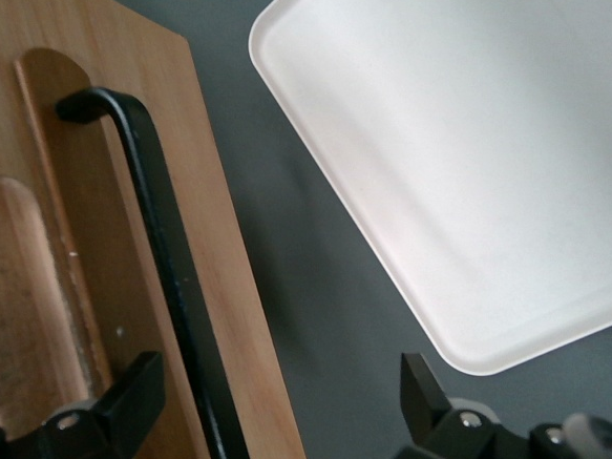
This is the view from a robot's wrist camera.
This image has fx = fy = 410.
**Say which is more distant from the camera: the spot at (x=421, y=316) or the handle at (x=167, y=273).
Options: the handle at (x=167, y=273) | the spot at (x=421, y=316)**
the spot at (x=421, y=316)

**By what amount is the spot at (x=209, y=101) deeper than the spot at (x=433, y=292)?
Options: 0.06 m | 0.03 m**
0.06 m

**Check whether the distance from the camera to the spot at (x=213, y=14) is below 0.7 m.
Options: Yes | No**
Yes

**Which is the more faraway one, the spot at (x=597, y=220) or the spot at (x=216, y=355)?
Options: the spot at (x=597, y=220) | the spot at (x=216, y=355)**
the spot at (x=597, y=220)

